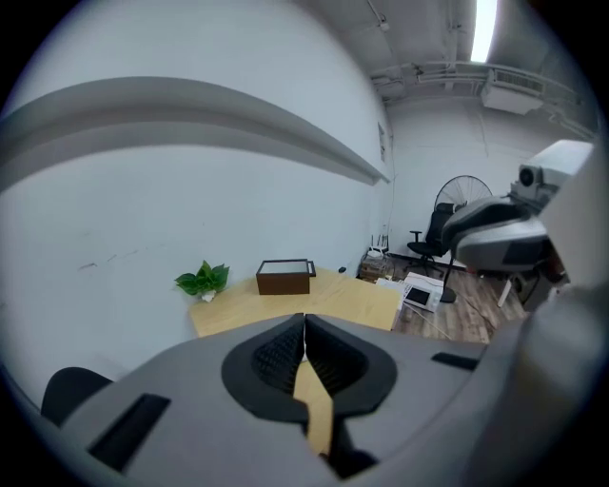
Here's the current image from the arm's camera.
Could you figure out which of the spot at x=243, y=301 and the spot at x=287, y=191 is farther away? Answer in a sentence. I think the spot at x=287, y=191.
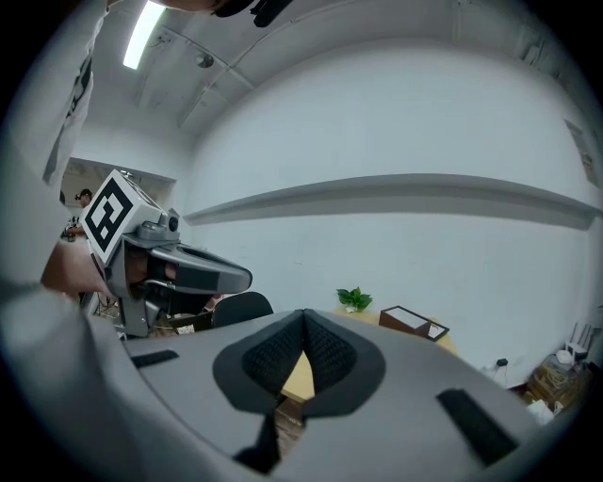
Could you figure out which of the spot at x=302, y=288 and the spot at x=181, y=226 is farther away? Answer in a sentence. I think the spot at x=181, y=226.
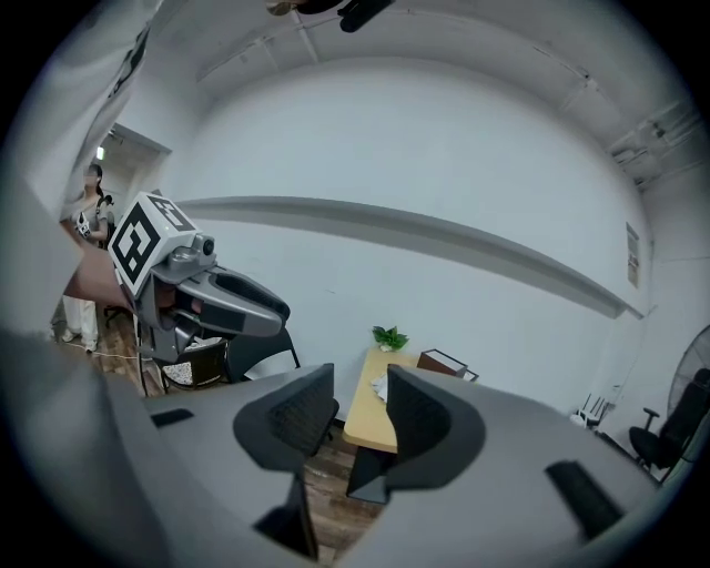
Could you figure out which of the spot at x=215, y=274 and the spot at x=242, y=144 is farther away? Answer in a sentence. I think the spot at x=242, y=144.
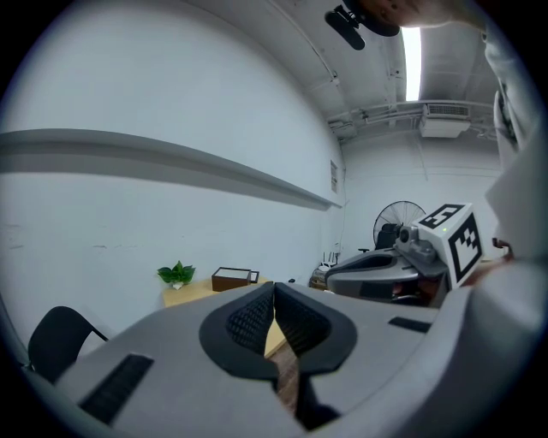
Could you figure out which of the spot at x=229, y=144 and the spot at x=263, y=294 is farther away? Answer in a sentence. I think the spot at x=229, y=144.
